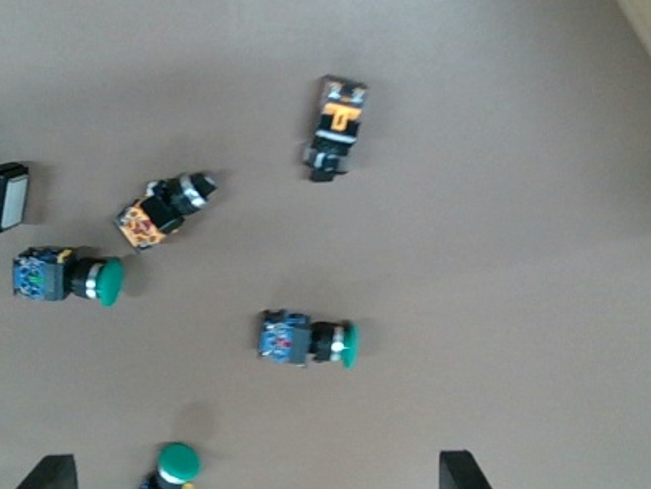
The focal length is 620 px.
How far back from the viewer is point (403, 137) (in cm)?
47.2

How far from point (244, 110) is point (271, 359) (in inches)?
8.38

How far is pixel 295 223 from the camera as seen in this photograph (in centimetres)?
49.2

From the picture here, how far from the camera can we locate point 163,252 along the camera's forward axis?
0.495 meters

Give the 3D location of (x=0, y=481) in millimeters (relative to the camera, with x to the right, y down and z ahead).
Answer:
(-306, 223, 566)

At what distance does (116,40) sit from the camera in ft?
1.438

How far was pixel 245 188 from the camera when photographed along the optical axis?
0.480 meters

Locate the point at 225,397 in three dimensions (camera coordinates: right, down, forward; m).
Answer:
(-0.089, 0.135, 0.544)

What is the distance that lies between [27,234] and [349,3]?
30.8 cm

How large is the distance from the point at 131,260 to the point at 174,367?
103mm

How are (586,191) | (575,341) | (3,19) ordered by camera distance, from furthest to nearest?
(575,341)
(586,191)
(3,19)

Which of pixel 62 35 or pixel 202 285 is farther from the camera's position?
pixel 202 285

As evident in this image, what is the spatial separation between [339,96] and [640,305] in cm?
31.5

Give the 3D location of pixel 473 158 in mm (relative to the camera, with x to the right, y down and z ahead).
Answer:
(114, -67, 480)

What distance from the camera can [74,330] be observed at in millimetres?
515

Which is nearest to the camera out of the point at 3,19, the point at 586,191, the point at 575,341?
the point at 3,19

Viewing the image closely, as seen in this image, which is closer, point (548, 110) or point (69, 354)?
point (548, 110)

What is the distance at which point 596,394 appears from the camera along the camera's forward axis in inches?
21.96

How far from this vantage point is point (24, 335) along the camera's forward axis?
0.515 m

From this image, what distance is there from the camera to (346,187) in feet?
1.587

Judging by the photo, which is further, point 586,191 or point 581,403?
point 581,403

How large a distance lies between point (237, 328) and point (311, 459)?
0.489ft

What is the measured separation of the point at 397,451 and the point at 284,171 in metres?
0.282
